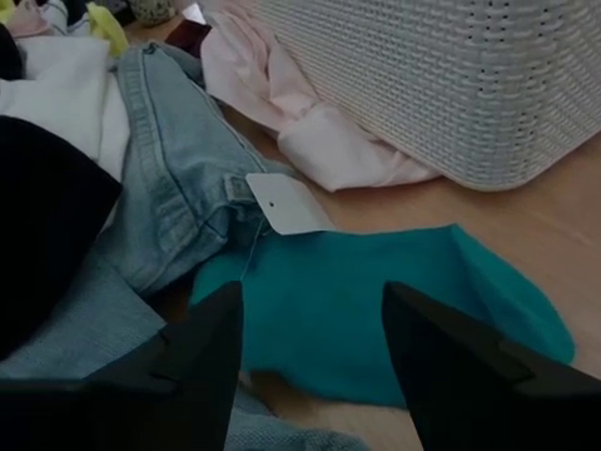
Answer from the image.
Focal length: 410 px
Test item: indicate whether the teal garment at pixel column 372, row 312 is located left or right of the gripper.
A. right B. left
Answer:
A. right
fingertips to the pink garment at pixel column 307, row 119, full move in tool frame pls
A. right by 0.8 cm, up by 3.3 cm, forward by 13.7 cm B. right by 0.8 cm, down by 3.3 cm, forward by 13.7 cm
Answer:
A. right by 0.8 cm, up by 3.3 cm, forward by 13.7 cm
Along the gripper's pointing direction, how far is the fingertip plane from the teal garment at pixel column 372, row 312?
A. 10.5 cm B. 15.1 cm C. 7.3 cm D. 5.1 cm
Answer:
D. 5.1 cm
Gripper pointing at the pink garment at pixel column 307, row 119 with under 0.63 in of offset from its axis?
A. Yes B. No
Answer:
B. No
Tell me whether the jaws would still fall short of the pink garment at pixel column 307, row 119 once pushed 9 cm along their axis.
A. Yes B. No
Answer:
A. Yes
